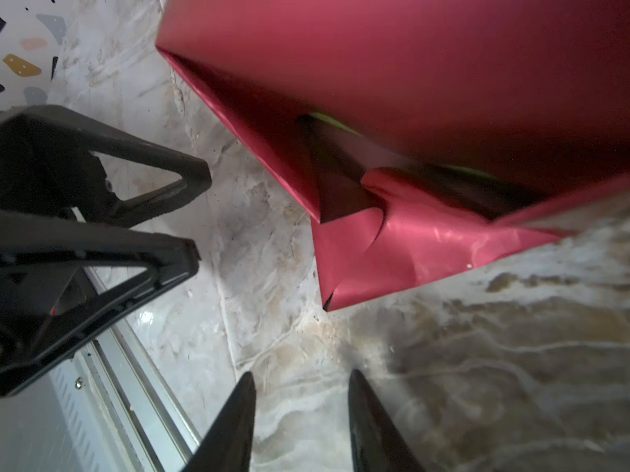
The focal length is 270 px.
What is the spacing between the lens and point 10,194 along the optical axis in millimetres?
103

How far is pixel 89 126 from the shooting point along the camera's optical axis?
0.390 ft

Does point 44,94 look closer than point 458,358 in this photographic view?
No

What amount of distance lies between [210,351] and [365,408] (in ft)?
0.401

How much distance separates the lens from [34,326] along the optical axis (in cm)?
9.1

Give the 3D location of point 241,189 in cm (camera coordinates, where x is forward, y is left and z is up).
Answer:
(16.5, 4.7, 2.8)

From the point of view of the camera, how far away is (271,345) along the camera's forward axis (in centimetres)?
14.3

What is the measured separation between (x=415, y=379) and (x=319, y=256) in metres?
0.063

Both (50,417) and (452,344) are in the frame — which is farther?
(50,417)

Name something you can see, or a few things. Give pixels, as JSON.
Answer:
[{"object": "gift box", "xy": [332, 122]}]

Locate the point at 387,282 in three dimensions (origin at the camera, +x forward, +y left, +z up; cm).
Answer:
(11.6, -3.1, -1.9)

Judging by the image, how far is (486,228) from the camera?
0.319ft

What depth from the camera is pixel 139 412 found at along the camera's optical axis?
194mm

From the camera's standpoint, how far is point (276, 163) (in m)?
0.101

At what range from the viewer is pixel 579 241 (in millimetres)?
90

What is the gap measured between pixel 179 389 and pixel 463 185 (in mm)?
201

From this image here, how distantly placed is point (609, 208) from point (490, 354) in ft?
0.188

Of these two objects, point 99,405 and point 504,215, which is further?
point 99,405
